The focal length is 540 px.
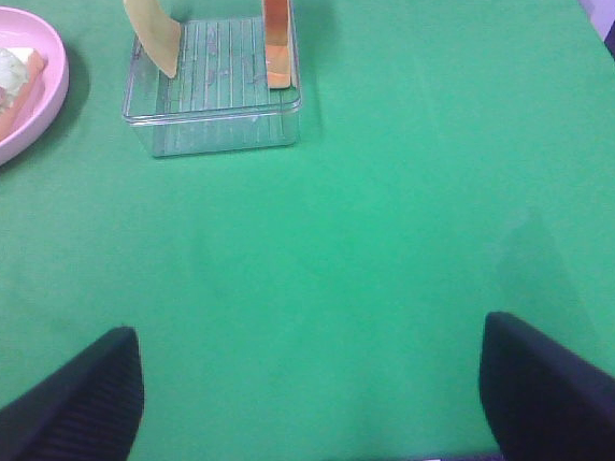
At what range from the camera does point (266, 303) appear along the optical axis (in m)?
0.361

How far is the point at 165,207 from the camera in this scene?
0.407 m

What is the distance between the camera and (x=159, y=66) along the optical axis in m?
0.461

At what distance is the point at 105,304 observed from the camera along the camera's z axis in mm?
365

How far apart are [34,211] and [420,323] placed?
296mm

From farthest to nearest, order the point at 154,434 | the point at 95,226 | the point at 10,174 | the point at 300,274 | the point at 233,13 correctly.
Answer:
the point at 233,13, the point at 10,174, the point at 95,226, the point at 300,274, the point at 154,434

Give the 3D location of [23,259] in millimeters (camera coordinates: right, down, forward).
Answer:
(-204, 21, 387)

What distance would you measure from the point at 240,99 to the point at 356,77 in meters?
0.105

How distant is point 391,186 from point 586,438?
1.090 feet

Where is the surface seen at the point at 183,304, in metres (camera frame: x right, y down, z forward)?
(-0.084, 0.050, 0.363)

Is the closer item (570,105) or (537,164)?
(537,164)

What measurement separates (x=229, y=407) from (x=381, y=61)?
325mm

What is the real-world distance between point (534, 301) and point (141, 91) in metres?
0.333

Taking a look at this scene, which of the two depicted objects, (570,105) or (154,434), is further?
(570,105)

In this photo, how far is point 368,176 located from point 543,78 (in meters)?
0.185

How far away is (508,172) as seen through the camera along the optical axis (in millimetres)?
411

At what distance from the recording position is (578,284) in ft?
1.177

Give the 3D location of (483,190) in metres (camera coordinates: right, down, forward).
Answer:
(0.131, -0.030, 0.403)

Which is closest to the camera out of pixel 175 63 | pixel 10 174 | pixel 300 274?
pixel 300 274

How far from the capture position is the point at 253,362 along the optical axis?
0.340m

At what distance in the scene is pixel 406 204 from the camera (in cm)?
39.9

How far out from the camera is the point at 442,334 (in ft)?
1.129

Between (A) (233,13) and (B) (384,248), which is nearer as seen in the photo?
(B) (384,248)
